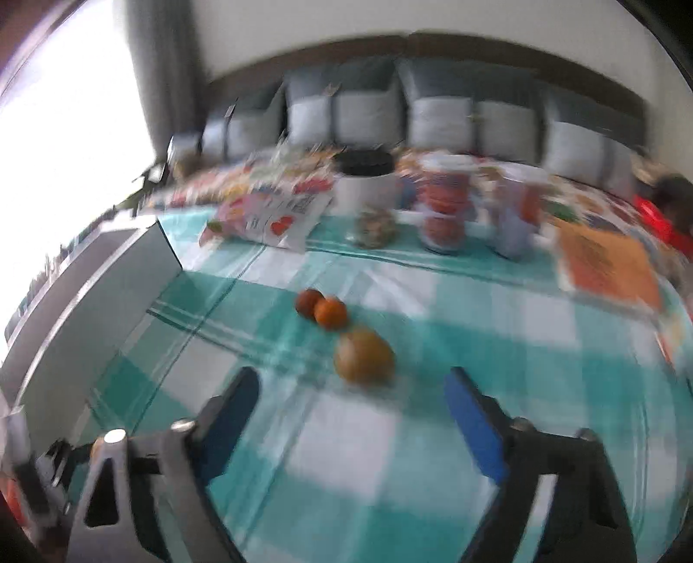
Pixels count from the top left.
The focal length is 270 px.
point [173, 103] observed depth: 1074 millimetres
farther target (point [474, 94], point [161, 230]): point [474, 94]
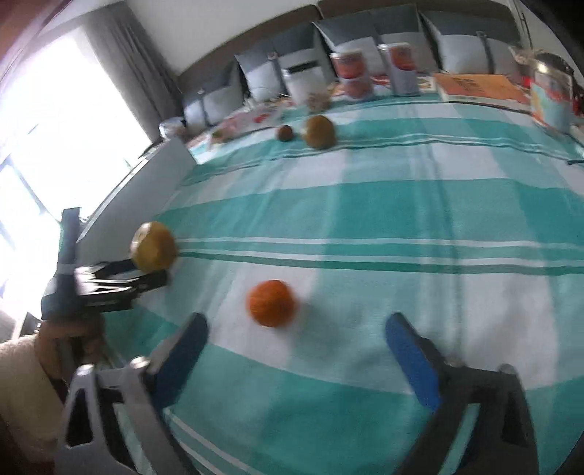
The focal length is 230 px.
point [377, 322] observed depth: 120 millimetres
farther target (point [238, 340], point [154, 331]): point [154, 331]
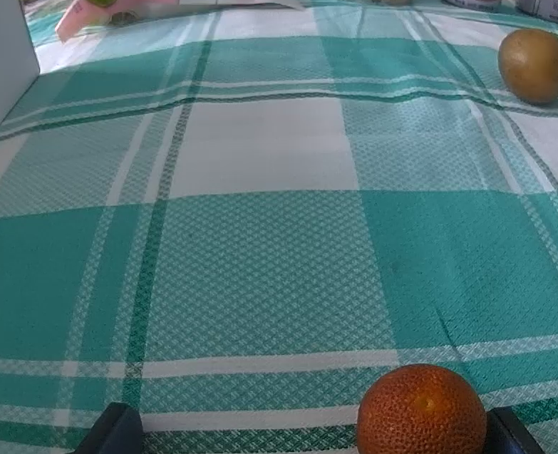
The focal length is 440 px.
point [358, 22] observed depth: 314 millimetres
farther target (point [278, 65], point [73, 270]): point [278, 65]
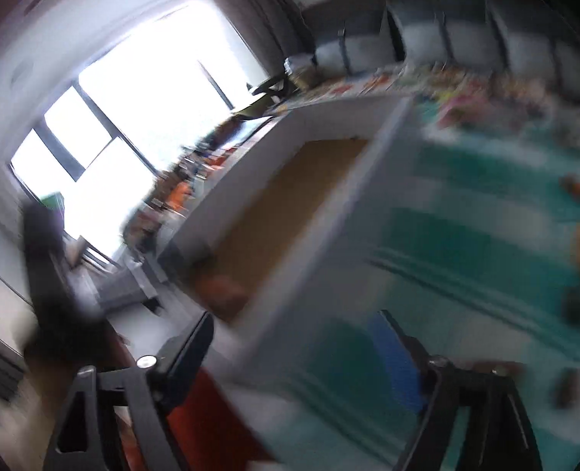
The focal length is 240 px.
point [376, 356] observed depth: 194 millimetres
farther target (point [387, 431], point [277, 223]): point [277, 223]
